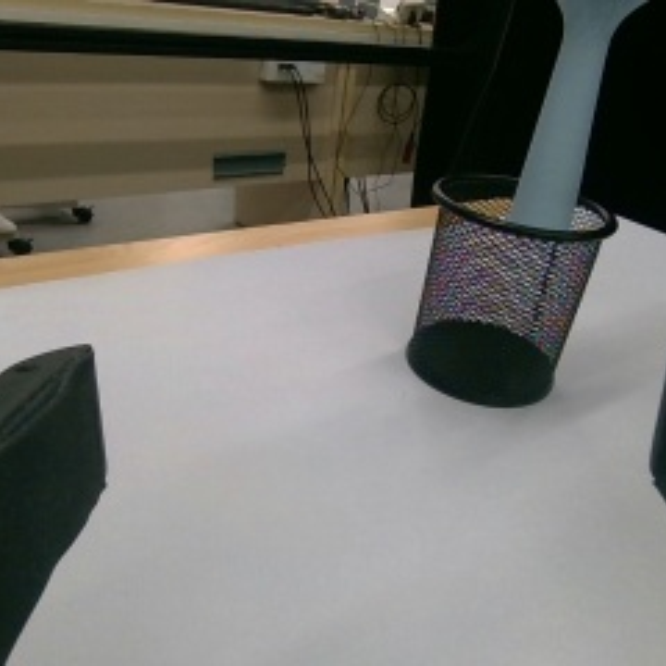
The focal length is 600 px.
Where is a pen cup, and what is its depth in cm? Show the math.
Position in the image: (509, 270)
Opposite edges: (428, 270), (572, 314)
Span in the image = √((572 − 428)² + (314 − 270)²) = 151 px
True span ≈ 7.3 cm
Depth = focal length × true span ÷ span in the image = 600 × 7.3 ÷ 151 = 29.0 cm
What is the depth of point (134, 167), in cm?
143.7
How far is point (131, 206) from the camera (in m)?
2.277
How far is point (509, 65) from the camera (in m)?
1.276
